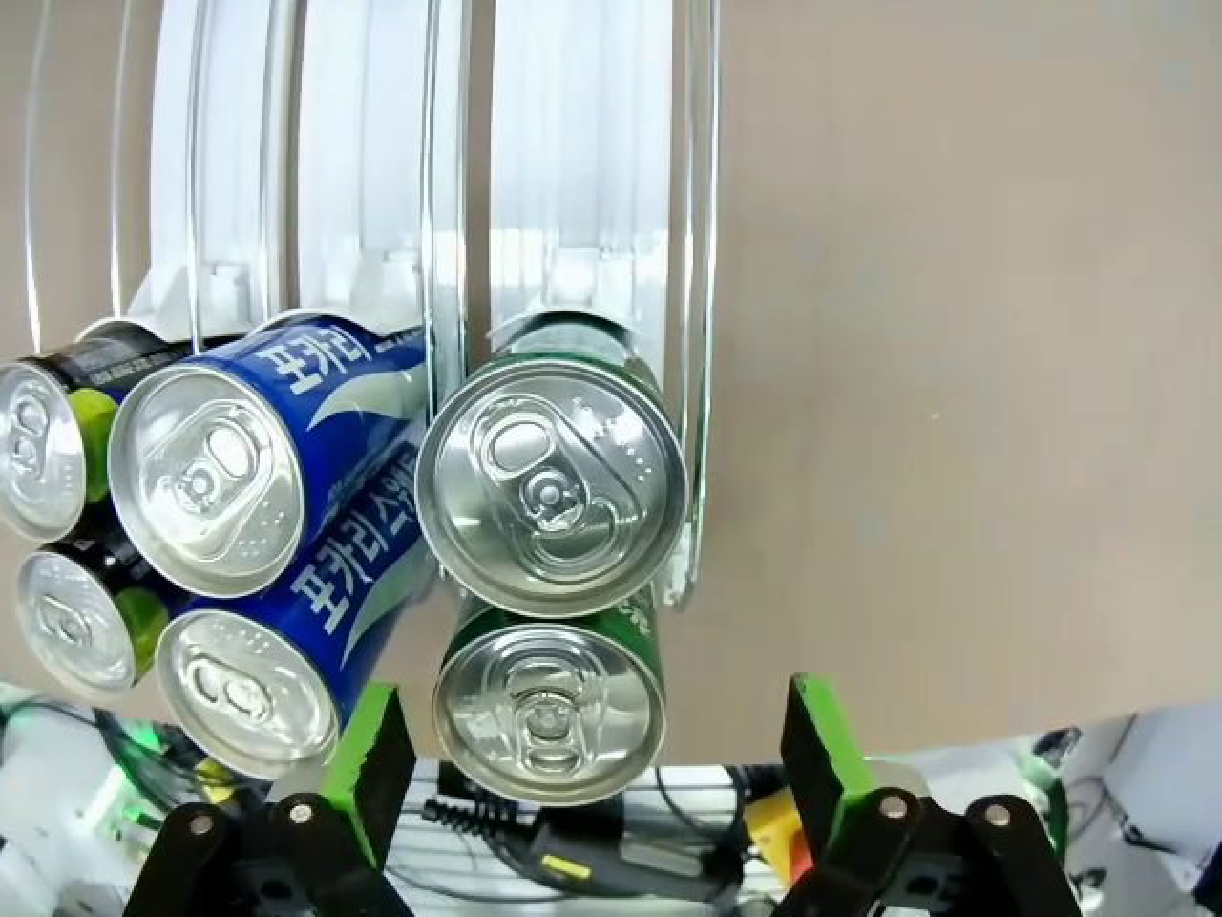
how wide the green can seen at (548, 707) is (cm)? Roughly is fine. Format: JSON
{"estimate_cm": 5}

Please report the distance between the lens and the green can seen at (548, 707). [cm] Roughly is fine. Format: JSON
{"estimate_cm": 14}

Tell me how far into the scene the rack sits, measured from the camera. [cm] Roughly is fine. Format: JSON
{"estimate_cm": 23}

